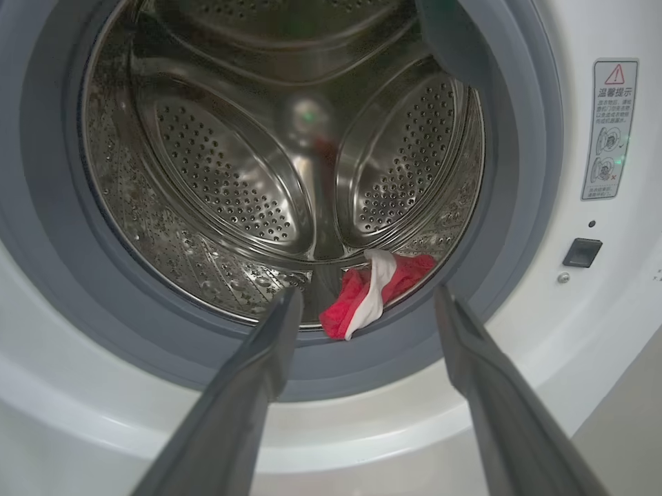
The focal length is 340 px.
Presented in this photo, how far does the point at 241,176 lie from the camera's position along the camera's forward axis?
0.578 metres

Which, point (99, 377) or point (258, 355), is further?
point (99, 377)

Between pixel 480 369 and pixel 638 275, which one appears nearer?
pixel 480 369

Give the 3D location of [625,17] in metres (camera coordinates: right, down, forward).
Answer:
(0.150, -0.119, 0.154)

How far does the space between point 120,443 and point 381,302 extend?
10.17 inches

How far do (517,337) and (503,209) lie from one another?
11.8 cm

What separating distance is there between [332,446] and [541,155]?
12.24 inches

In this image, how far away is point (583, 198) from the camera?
0.202m

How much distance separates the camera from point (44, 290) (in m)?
0.227

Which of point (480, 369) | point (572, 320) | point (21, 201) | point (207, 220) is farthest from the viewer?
point (207, 220)

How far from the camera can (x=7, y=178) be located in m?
0.192

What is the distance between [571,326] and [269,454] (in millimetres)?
298

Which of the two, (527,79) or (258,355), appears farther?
(527,79)

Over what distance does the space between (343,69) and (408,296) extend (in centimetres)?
34.8

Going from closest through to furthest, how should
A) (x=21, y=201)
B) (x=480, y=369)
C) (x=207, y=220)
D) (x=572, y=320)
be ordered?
(x=480, y=369) → (x=21, y=201) → (x=572, y=320) → (x=207, y=220)

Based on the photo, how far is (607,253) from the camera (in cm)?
22.1

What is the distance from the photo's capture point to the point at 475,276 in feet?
0.801

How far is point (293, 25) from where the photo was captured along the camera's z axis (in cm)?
46.3

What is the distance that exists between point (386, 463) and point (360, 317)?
0.151 m

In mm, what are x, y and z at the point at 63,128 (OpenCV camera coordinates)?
(-164, -74, 221)

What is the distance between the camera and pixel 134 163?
52.4cm

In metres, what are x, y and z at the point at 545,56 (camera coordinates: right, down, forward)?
(0.110, -0.099, 0.162)

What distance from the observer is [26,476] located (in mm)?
304
